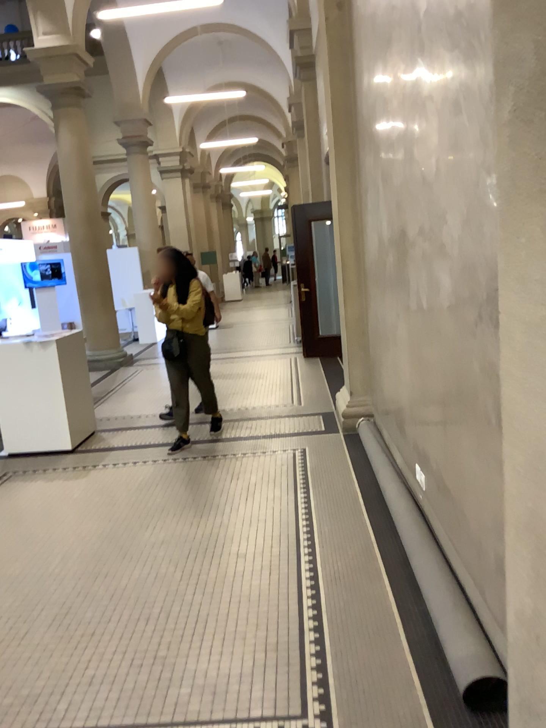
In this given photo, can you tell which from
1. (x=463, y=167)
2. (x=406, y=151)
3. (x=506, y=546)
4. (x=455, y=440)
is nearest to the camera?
(x=506, y=546)

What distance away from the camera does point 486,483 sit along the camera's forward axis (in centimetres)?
198

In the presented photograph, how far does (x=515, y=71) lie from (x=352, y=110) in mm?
3367

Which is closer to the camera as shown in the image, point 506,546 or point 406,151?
point 506,546

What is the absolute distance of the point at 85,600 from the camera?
2861 millimetres

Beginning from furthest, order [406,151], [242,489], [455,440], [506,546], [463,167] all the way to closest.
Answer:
[242,489] > [406,151] > [455,440] > [463,167] > [506,546]

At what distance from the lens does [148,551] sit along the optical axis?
3.28 metres

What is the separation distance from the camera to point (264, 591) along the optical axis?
9.15 ft

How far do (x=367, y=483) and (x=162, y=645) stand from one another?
6.10ft

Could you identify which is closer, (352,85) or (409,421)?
(409,421)

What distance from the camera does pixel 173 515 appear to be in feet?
12.2

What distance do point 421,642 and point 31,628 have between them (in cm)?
169

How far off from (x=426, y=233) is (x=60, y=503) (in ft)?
9.91

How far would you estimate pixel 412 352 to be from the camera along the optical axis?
10.4ft

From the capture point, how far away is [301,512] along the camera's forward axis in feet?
11.8

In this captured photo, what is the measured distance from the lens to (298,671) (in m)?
2.25

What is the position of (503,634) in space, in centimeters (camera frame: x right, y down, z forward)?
(76, 90, 199)

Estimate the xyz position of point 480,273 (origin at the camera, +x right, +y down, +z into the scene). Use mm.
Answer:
(635, -273, 1852)

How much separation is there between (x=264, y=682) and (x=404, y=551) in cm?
102

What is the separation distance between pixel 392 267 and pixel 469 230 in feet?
5.39

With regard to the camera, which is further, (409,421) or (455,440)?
(409,421)

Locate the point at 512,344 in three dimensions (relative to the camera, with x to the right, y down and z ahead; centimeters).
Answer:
(46, -3, 117)

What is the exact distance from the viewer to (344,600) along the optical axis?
8.74 feet
